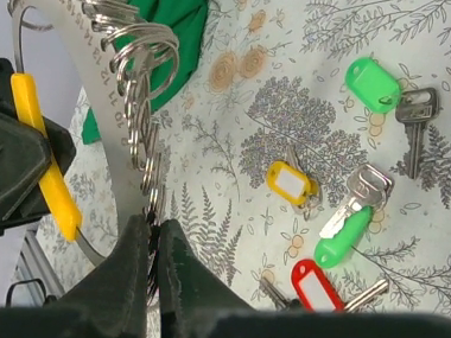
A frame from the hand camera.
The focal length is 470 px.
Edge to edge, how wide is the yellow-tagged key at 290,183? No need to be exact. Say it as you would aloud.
Two centimetres.
